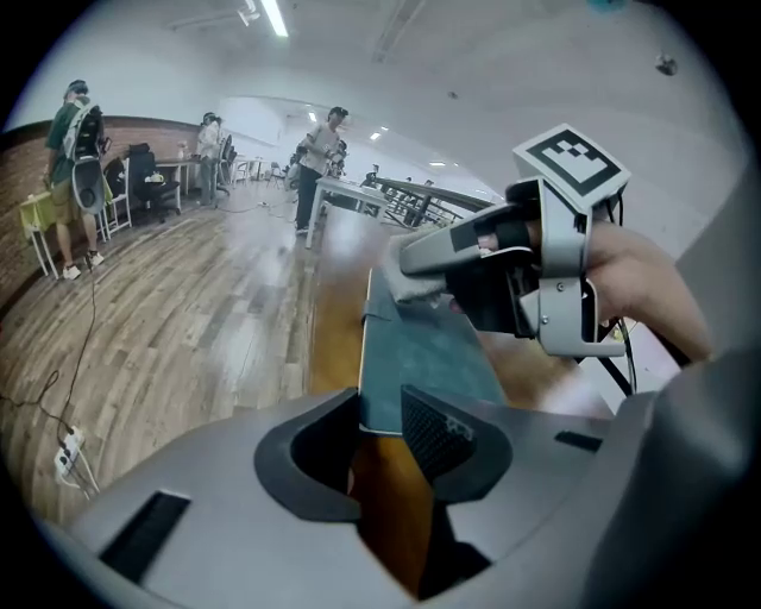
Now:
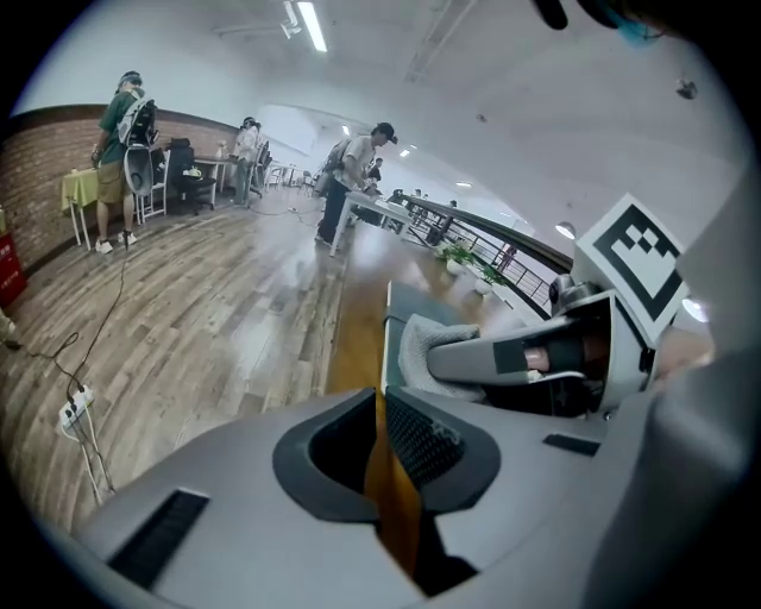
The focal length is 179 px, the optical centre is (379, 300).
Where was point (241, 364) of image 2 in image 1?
[226, 376]
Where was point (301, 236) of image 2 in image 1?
[274, 230]
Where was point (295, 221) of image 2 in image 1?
[266, 215]
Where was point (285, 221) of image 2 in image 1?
[256, 217]
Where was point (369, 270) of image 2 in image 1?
[346, 260]
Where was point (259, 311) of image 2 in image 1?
[237, 315]
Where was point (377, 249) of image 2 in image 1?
[354, 235]
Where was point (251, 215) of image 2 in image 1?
[220, 215]
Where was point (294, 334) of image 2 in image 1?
[277, 336]
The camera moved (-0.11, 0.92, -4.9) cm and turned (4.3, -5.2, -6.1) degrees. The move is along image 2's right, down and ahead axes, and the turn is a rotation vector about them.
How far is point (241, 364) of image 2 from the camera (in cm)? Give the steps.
In image 1: (226, 376)
Lens distortion: too large to triangulate
Depth: about 73.3 cm
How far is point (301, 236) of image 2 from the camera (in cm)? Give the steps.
In image 1: (274, 230)
Lens distortion: too large to triangulate
Depth: about 223.9 cm
